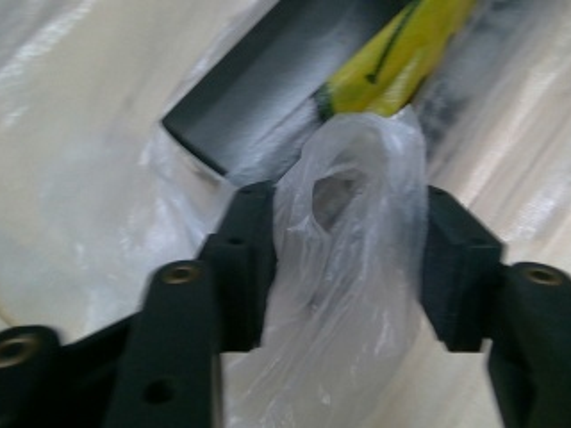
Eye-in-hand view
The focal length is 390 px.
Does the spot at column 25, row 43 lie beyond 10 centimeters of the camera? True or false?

true

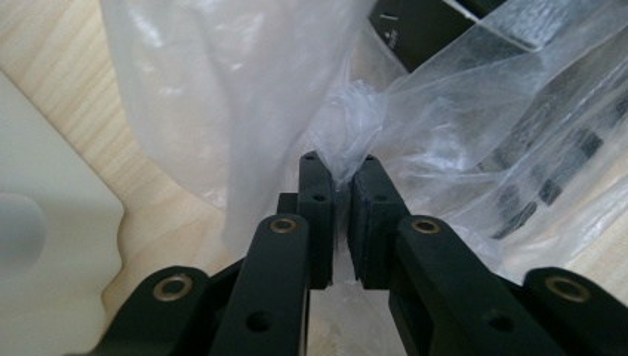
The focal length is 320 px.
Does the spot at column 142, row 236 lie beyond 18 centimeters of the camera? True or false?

false

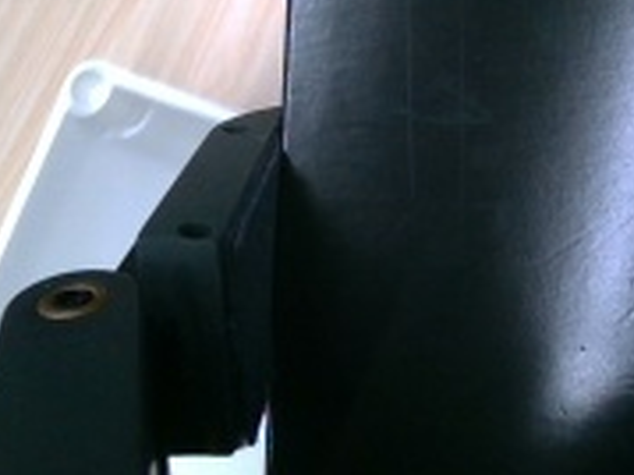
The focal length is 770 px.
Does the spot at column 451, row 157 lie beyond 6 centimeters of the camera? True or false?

true

